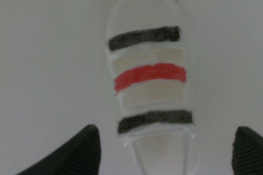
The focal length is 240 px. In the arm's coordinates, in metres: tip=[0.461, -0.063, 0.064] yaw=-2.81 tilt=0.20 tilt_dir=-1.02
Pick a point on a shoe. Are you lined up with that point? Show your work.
Shoe: pixel (151, 84)
Going straight down, the gripper lands at: (164, 119)
Offset right in the picture ≈ -0.010 m
Offset up in the picture ≈ 0.023 m
Picture right, in the arm's axes = (cos(yaw), sin(yaw)) = (cos(-2.81), sin(-2.81)) = (-0.946, -0.326)
Picture up, in the arm's axes = (-sin(yaw), cos(yaw)) = (0.326, -0.946)
Move = offset right × picture right + offset up × picture up = -0.010 × (-0.946, -0.326) + 0.023 × (0.326, -0.946) = (0.017, -0.018) m
Target = tip + move = (0.461, -0.063) + (0.017, -0.018) = (0.478, -0.081) m
Length of the move = √(0.017² + (-0.018)²) = 0.025 m
Lined up (within 0.02 m)? 0.025 ≥ 0.02, so no
